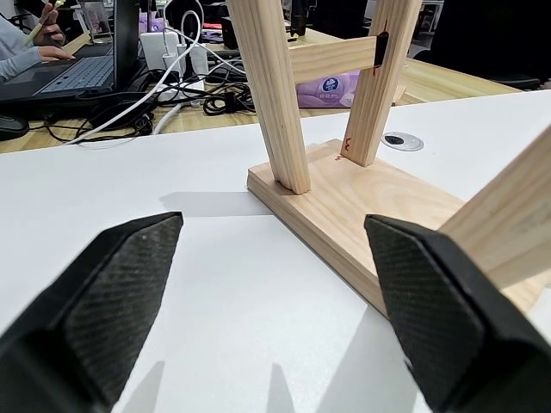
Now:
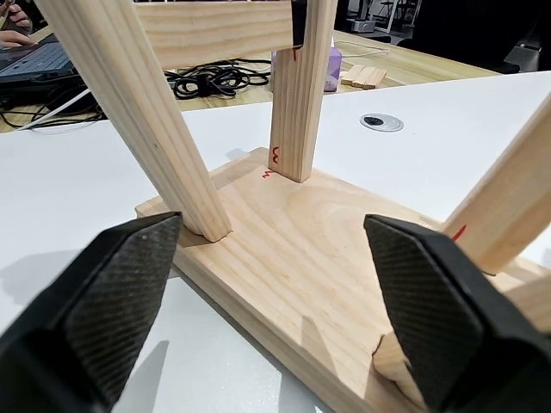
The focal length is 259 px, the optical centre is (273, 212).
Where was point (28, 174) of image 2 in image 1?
[80, 187]
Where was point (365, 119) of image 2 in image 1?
[386, 137]
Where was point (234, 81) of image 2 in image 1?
hidden
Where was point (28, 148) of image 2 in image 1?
[77, 162]
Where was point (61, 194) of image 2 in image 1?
[112, 207]
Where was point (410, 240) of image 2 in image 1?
on the gripper
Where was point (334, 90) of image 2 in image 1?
hidden
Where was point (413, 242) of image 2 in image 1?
on the gripper
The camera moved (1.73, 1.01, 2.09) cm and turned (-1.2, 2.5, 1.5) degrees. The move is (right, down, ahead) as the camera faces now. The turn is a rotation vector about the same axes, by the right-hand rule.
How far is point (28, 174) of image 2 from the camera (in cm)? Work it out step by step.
Same point in image 1: (80, 187)
Lens distortion: small
Corrected for the turn = (80, 187) rotated by (1.2, -2.5, -1.5) degrees = (61, 186)
Disparity in x = 61 - 28 = 33 px
Pixels from centre = 61 - 273 = -212 px
Depth = (focal length * move right - pixels from centre * move ahead) / disparity = (259 * 1.73 - (-212) * 2.09) / 33 = (448.07 - (-443.08)) / 33 = 891.15 / 33 = 27.0 cm
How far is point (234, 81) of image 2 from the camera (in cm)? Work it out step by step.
Same point in image 1: hidden, so can't triangulate
Estimated depth: about 51.4 cm
